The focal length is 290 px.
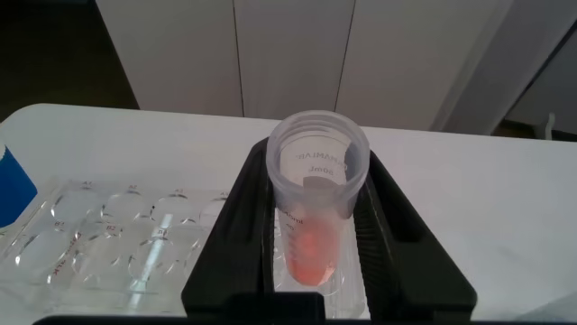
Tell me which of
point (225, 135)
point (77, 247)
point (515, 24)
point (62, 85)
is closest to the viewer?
point (77, 247)

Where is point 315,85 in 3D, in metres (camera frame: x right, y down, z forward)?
(0.127, -0.293, 1.126)

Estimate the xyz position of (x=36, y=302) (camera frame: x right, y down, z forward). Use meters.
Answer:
(-0.202, 0.116, 0.236)

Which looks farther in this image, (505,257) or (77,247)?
(505,257)

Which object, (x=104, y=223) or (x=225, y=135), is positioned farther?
(x=225, y=135)

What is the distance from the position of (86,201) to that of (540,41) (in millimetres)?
1136

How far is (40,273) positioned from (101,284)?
0.142ft

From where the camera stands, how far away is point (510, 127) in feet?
4.83

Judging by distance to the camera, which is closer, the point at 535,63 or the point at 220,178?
the point at 220,178

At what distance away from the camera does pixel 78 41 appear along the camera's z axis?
215.2 centimetres

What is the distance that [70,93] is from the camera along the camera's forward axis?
5.750 feet

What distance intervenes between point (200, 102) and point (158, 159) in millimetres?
871

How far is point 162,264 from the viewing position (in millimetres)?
196

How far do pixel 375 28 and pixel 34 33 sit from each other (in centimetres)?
263.5

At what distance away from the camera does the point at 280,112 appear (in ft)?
4.09

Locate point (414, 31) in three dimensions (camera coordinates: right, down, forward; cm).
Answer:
(36.8, -36.5, 81.2)

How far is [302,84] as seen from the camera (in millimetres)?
1131

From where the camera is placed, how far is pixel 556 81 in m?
1.23

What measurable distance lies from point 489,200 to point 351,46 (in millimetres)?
784

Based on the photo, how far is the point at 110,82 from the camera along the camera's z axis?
1.83 m

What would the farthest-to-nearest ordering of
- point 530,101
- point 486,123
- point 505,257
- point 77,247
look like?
1. point 530,101
2. point 486,123
3. point 505,257
4. point 77,247

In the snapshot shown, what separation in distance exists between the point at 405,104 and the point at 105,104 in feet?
5.32

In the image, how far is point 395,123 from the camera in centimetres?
103.4
